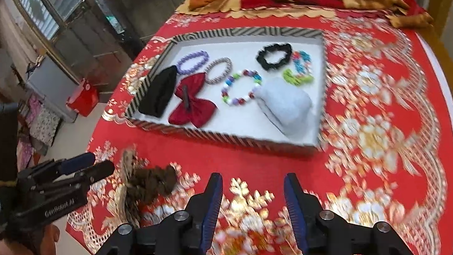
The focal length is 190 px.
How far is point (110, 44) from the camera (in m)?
1.009
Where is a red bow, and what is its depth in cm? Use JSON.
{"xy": [193, 109], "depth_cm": 29.8}
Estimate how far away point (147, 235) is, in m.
0.067
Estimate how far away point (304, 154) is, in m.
0.241
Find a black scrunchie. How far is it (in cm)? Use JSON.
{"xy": [277, 47], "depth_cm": 33.4}
